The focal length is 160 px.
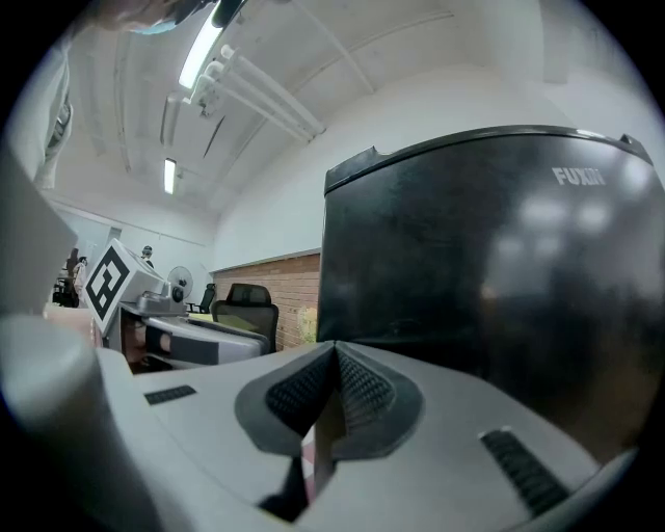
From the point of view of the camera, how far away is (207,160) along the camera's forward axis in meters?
1.986

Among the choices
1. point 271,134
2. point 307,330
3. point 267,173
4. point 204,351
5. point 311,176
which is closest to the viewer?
point 204,351

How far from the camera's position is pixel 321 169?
1291mm

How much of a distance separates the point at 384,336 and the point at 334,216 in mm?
108

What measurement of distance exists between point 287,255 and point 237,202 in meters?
2.514

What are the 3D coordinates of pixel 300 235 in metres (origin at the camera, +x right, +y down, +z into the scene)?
(-0.296, -0.255, 1.281)

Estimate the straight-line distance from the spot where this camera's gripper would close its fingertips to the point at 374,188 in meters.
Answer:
0.125

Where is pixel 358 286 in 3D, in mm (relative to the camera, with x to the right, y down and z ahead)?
(18, 16, 119)

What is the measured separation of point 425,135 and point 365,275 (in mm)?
1152

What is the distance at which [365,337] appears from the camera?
0.362 ft

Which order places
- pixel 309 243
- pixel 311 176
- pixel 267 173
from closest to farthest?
pixel 309 243, pixel 311 176, pixel 267 173

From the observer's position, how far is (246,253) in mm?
1972

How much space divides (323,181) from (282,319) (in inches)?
52.21

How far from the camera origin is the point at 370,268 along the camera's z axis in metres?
0.116

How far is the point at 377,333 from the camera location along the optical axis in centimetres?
10.7

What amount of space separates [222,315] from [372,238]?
124.0cm

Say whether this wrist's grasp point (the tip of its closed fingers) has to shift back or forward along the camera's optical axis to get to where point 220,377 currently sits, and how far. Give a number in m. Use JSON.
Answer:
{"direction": "back", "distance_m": 0.057}

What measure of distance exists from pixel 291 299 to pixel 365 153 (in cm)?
139.7

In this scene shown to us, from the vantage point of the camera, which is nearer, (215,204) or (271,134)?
(271,134)

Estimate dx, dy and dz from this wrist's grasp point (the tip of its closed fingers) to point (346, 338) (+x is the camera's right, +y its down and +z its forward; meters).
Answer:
(0.015, 0.004, 0.011)

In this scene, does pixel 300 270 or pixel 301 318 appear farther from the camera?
pixel 300 270

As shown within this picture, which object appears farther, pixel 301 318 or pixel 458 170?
pixel 301 318

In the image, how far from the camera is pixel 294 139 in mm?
1792

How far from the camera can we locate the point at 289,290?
4.680ft

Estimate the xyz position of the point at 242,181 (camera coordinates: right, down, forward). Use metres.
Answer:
(-1.827, -1.651, 2.581)

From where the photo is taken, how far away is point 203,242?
352.3cm

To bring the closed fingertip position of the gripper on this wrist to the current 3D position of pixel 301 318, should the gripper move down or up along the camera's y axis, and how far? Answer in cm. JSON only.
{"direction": "down", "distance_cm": 7.8}
